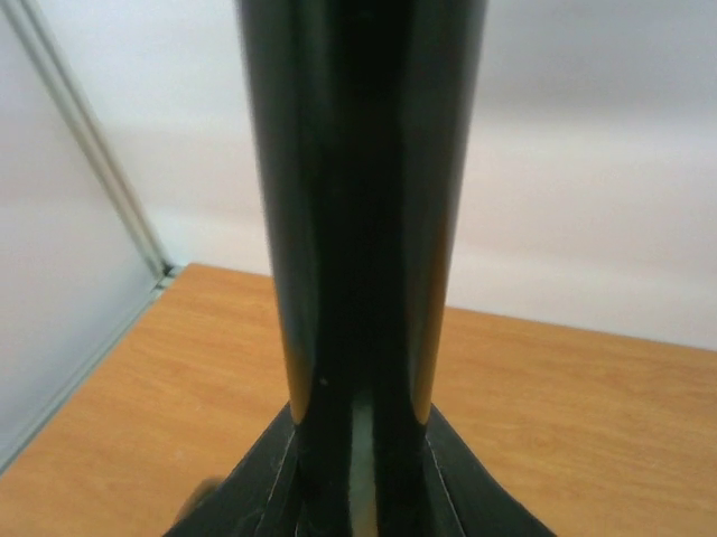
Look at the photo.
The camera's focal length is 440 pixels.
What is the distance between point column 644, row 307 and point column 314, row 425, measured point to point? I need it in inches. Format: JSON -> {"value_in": 23.2}
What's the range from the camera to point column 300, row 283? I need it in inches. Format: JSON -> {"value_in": 2.4}
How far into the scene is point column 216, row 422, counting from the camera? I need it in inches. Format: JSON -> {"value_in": 21.6}
